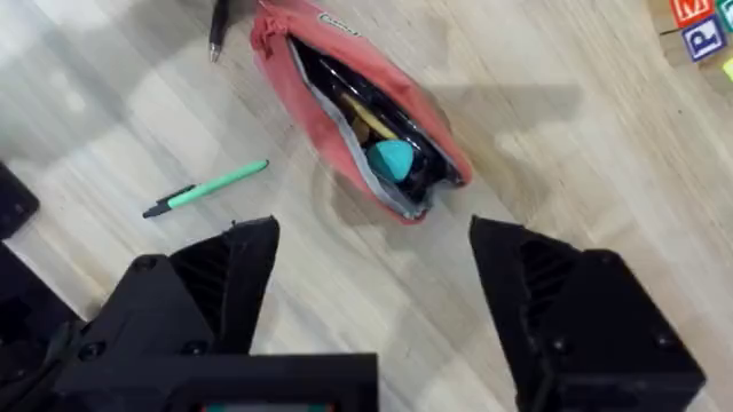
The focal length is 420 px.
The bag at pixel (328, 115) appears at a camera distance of 316 millimetres.
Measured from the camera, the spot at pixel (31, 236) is 459 millimetres away.
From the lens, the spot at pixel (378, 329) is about 460 millimetres away.
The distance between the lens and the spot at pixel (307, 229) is 438 millimetres.
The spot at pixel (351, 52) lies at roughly 310 millimetres from the camera.
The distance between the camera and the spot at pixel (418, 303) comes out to 449 millimetres.
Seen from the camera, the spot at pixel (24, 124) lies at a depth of 429 millimetres.
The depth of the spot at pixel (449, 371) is 466 millimetres.
